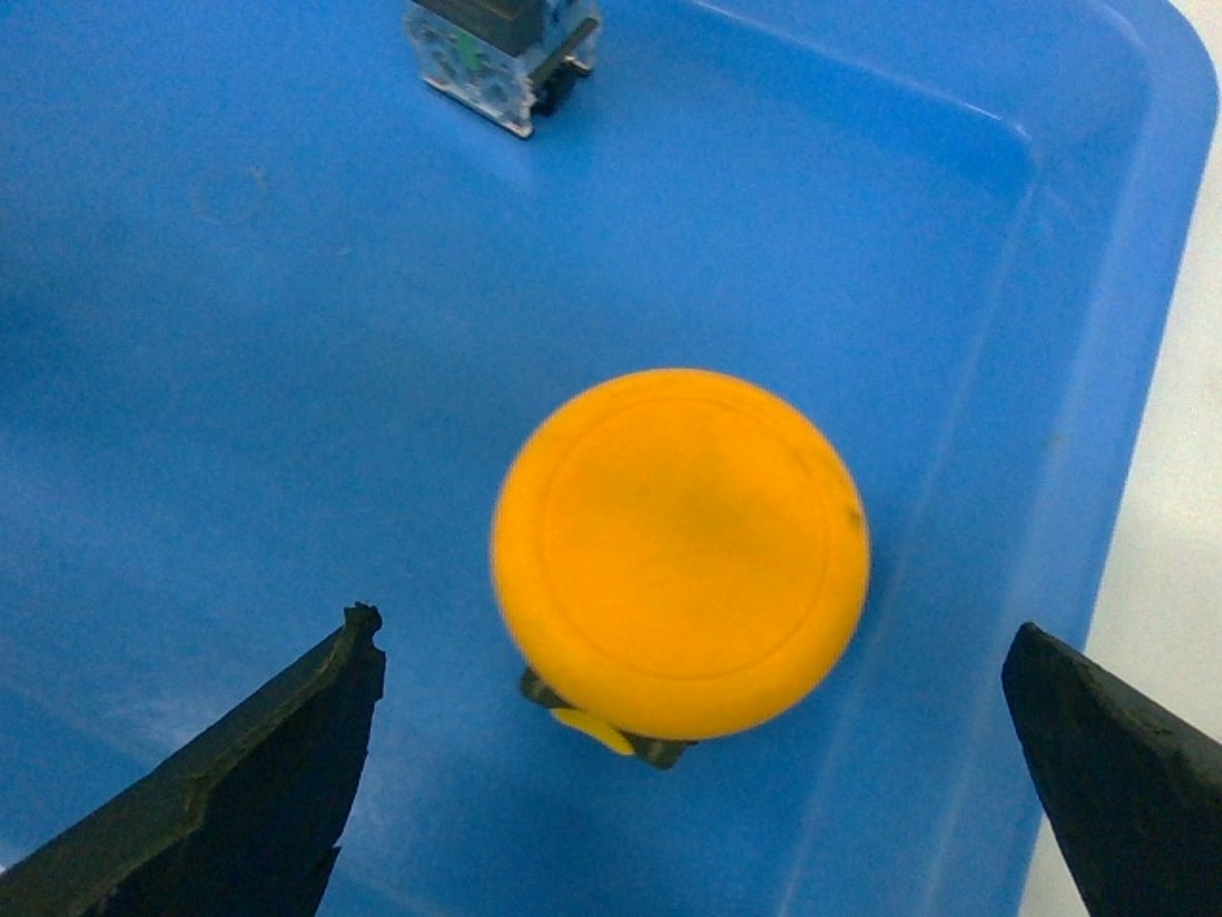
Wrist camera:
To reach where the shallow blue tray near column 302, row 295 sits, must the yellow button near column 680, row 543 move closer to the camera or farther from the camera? farther
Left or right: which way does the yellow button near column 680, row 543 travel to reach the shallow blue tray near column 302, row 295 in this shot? left
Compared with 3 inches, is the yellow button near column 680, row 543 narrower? Yes.
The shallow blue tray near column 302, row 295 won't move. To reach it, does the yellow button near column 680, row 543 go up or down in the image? up
